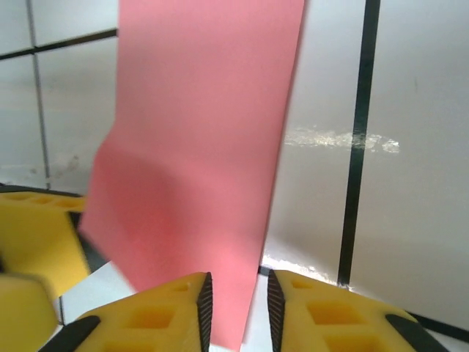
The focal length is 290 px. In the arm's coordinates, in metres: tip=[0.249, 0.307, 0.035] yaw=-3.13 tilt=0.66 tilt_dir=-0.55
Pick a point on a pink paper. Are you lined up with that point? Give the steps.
Pink paper: pixel (186, 160)
Going straight down, the gripper lands at: (273, 260)
Gap right in the picture ≈ -0.042 m
Gap up in the picture ≈ 0.038 m
Picture right, in the arm's axes = (cos(yaw), sin(yaw)) = (cos(-3.13), sin(-3.13)) = (-1.000, -0.012)
Picture up, in the arm's axes = (-sin(yaw), cos(yaw)) = (0.012, -1.000)
Move = gap right × picture right + gap up × picture up = -0.042 × (-1.000, -0.012) + 0.038 × (0.012, -1.000) = (0.042, -0.037) m
Target = tip + move = (0.249, 0.307) + (0.042, -0.037) = (0.291, 0.270) m
Length of the move = √(0.042² + (-0.037)²) = 0.056 m
Lined up (within 0.02 m)? 0.056 ≥ 0.02, so no
